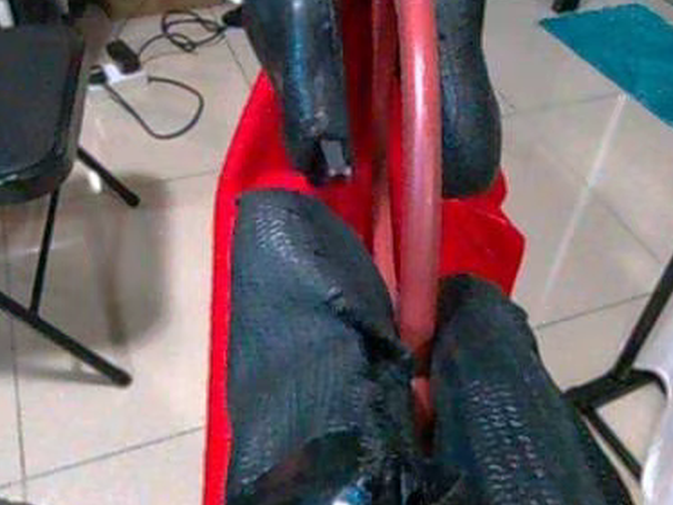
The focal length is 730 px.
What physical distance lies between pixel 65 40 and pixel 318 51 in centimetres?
109.0

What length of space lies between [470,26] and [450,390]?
0.253 feet

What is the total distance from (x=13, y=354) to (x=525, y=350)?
1.171 m

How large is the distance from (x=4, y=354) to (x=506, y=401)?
46.51 inches

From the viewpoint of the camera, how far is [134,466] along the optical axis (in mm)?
1001

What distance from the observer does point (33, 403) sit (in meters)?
1.062

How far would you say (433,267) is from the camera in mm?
83

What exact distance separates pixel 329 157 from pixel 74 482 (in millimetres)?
995

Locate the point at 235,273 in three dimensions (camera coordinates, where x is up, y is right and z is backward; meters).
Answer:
(-0.002, -0.011, -0.081)

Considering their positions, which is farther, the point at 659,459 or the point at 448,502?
the point at 659,459

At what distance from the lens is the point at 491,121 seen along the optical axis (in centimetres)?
11.9

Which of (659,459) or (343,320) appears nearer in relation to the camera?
(343,320)

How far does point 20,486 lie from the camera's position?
975mm

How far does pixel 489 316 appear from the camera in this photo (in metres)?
0.079

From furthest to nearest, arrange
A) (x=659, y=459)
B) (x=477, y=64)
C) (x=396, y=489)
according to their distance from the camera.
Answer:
(x=659, y=459)
(x=477, y=64)
(x=396, y=489)

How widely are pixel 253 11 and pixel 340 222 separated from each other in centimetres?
6.3

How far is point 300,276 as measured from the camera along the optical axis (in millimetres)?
75

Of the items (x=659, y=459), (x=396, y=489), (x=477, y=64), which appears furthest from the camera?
(x=659, y=459)

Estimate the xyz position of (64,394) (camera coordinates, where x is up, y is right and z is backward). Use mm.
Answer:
(-207, -401, -1072)

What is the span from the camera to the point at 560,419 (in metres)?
0.065

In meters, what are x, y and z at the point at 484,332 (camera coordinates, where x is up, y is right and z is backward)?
(-0.008, 0.015, -0.076)

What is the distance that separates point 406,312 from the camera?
0.080m
